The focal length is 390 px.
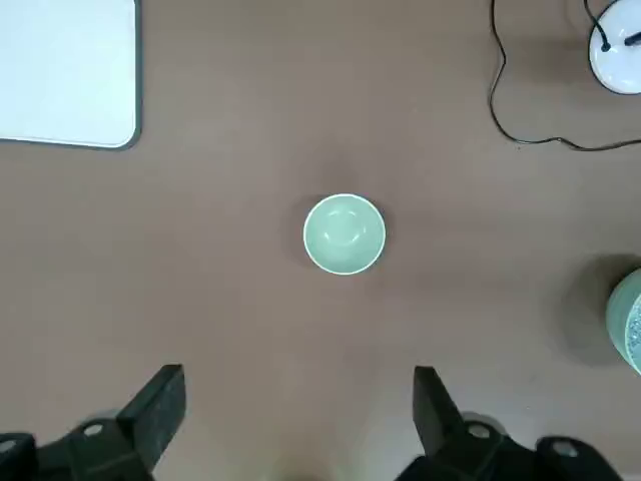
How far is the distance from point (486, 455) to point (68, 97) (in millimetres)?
702

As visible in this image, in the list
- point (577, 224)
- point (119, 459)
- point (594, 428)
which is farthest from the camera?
point (594, 428)

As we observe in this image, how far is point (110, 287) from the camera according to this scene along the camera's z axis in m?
0.643

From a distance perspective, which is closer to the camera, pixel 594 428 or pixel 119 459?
pixel 119 459

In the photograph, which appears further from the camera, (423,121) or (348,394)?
(348,394)

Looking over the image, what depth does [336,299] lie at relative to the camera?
64.7 cm

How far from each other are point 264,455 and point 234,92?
62.4 centimetres

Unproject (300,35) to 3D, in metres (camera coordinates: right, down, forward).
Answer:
(-0.031, -0.311, 0.570)

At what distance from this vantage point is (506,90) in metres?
0.584

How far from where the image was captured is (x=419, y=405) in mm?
133

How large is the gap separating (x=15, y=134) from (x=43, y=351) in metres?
0.360

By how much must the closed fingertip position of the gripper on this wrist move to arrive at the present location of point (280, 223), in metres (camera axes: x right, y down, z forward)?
(-0.058, -0.086, 0.468)

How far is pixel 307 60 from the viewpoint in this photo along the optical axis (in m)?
0.577

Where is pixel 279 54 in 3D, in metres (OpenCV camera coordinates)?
(-0.063, -0.285, 0.575)

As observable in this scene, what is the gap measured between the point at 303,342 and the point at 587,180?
526mm

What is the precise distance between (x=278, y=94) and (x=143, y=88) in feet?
0.673

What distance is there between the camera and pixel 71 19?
1.838 feet

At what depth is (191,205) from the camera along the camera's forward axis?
618 millimetres

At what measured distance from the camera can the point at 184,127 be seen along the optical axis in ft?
1.951

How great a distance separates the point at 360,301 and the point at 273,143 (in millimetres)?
289

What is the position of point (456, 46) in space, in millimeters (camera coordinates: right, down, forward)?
(199, -296, 573)

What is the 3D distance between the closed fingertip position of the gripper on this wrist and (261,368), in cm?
54.7

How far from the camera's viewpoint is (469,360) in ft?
2.185

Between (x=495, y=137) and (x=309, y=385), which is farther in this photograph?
(x=309, y=385)

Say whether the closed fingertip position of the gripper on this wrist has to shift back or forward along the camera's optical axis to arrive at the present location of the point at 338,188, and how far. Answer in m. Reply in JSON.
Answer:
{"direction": "forward", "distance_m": 0.457}

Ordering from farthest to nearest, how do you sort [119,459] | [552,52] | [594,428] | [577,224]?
1. [594,428]
2. [577,224]
3. [552,52]
4. [119,459]

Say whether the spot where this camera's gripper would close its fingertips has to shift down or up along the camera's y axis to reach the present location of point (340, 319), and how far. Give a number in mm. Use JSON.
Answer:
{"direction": "down", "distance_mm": 72}
